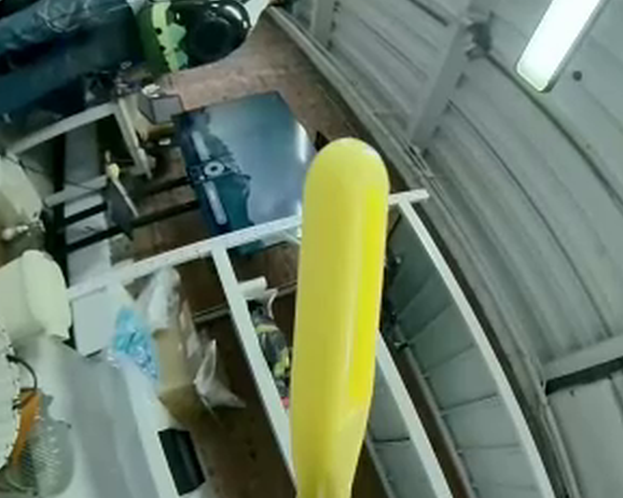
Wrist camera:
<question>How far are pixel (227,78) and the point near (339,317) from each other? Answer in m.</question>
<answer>3.69</answer>
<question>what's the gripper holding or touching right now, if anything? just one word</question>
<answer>nothing</answer>
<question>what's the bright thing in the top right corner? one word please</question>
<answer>light</answer>
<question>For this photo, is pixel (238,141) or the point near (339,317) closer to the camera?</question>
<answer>point near (339,317)</answer>
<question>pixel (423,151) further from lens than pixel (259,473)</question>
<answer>Yep.</answer>
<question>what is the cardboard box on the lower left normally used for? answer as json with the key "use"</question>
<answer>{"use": "storing or shipping things"}</answer>
